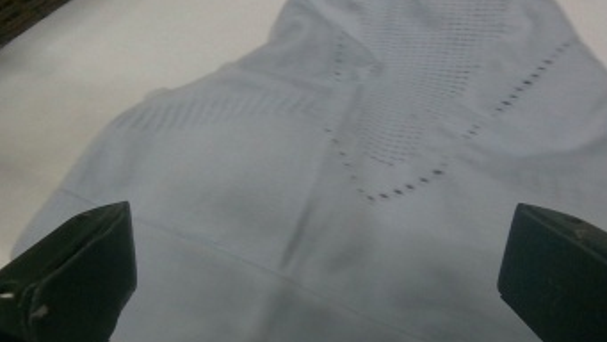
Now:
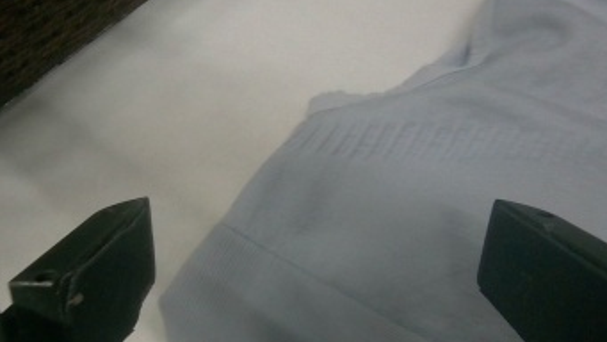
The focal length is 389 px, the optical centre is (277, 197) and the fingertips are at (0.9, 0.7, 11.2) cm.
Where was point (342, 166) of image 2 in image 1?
[149, 137]
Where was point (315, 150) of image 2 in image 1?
[129, 128]
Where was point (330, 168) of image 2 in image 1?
[140, 139]
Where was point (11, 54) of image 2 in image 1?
out of view
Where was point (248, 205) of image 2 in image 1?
[78, 172]
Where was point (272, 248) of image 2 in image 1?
[96, 200]
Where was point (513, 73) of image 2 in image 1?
[261, 59]
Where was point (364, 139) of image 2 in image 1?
[164, 117]
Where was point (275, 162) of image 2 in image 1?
[99, 139]
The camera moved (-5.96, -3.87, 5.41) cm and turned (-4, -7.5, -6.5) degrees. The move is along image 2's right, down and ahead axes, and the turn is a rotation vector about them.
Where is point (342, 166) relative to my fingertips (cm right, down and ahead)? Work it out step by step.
In image 1: (149, 137)
Lens distortion: small
Without the rotation = (149, 137) rotated by (4, 7.5, 6.5) degrees = (211, 100)
Shift in x = 211 - 342 = -131 px
Pixels from centre = 211 - 277 = -66 px
Depth = (focal length · move right - pixels from centre · move ahead) / shift = (389 · (-5.96) - (-66) · 5.41) / (-131) = (-2318.44 - (-357.06)) / (-131) = -1961.38 / (-131) = 15.0 cm
Right of the camera = (x - centre x) · depth / focal length = (342 - 277) · 15.0 / 389 = 2.5 cm
Down from the camera = (y - centre y) · depth / focal length = (166 - 197) · 15.0 / 389 = -1.2 cm
Offset = (right, down, depth) - fingertips = (2.5, -1.2, 15.0) - (0.9, 0.7, 11.2) = (1.6, -1.9, 3.8) cm
Would the fingertips close on that exact spot? no
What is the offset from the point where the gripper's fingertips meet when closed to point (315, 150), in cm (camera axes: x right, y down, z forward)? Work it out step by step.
In image 1: (129, 128)
Lens distortion: small
Without the rotation = (129, 128) rotated by (4, 7.5, 6.5) degrees = (193, 90)
Shift in x = 193 - 315 = -122 px
Pixels from centre = 193 - 277 = -84 px
Depth = (focal length · move right - pixels from centre · move ahead) / shift = (389 · (-5.96) - (-84) · 5.41) / (-122) = (-2318.44 - (-454.44)) / (-122) = -1864 / (-122) = 15.3 cm
Right of the camera = (x - centre x) · depth / focal length = (315 - 277) · 15.3 / 389 = 1.5 cm
Down from the camera = (y - centre y) · depth / focal length = (150 - 197) · 15.3 / 389 = -1.8 cm
Offset = (right, down, depth) - fingertips = (1.5, -1.8, 15.3) - (0.9, 0.7, 11.2) = (0.6, -2.5, 4.1) cm
Would the fingertips close on that exact spot? no
